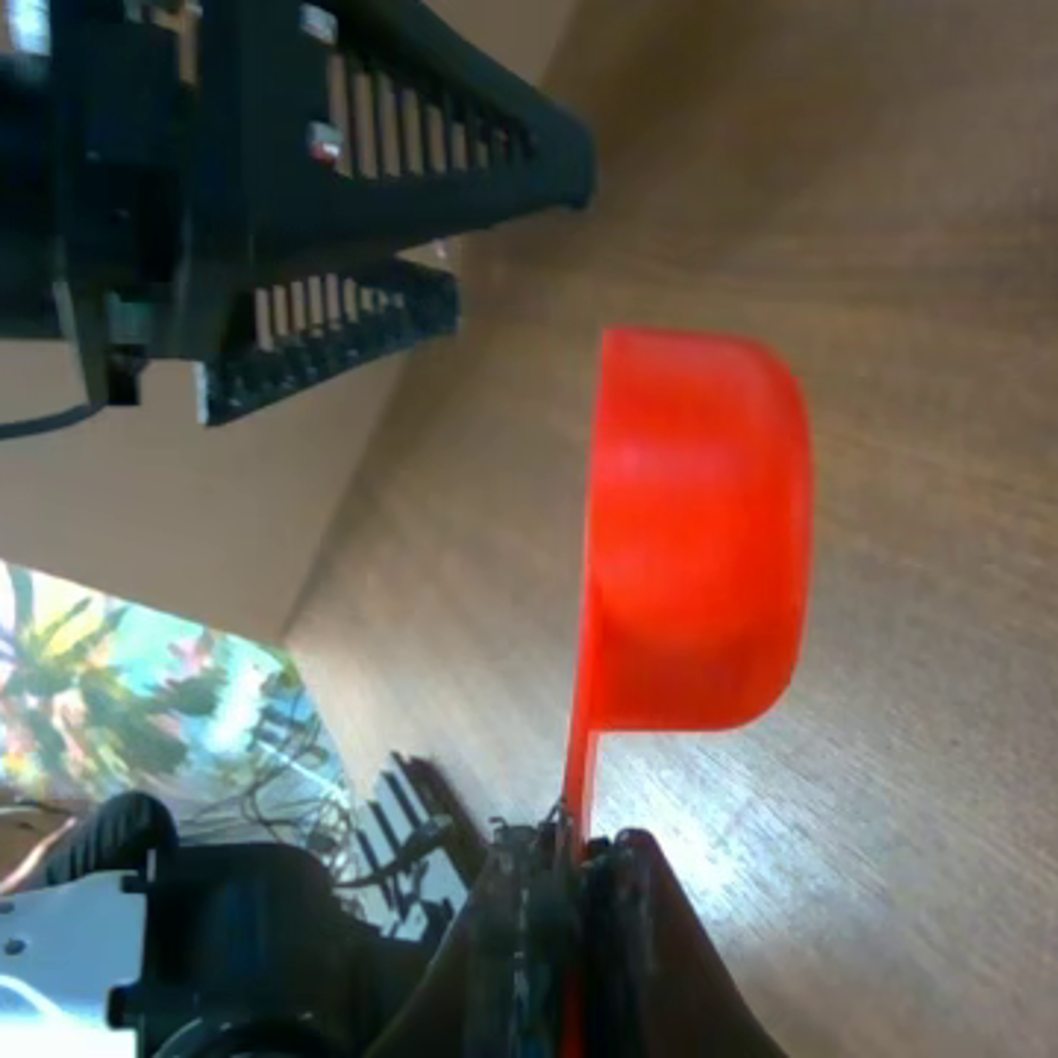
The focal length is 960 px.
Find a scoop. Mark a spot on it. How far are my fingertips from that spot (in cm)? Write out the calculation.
Where the fingertips would meet: at (592, 878), depth: about 9.5 cm
Scoop: at (697, 542), depth: about 11.1 cm
Forward = object depth - fingertip depth = 11.1 - 9.5 = 1.6 cm
Right of the fingertips: about 1.2 cm
Down from the fingertips: about -3.3 cm
Distance = sqrt(forward^2 + right^2 + down^2) = sqrt(1.6^2 + 1.2^2 + (-3.3)^2) = 3.9 cm
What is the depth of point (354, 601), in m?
0.759
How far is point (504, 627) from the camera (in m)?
0.554
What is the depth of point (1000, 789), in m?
0.283
